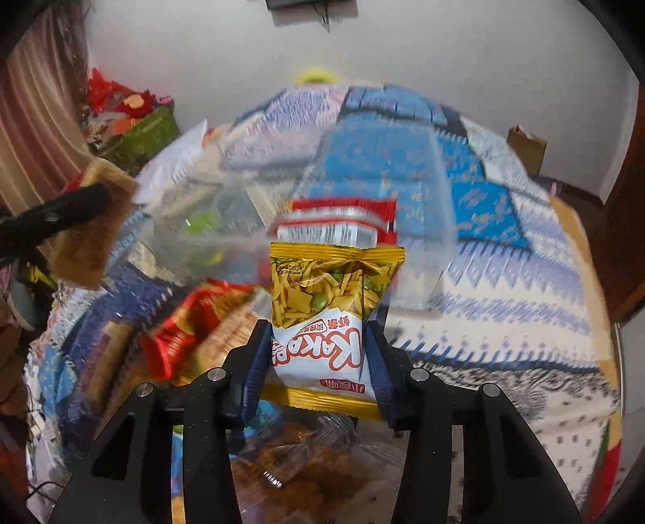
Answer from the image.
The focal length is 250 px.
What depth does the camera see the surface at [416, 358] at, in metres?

0.148 metres

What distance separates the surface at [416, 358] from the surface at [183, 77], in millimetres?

1744 millimetres

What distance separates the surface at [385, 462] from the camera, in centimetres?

10.6 centimetres

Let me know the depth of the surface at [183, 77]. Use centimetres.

102.9 centimetres

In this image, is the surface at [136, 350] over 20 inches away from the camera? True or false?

False

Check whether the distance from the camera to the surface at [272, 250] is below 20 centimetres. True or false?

True

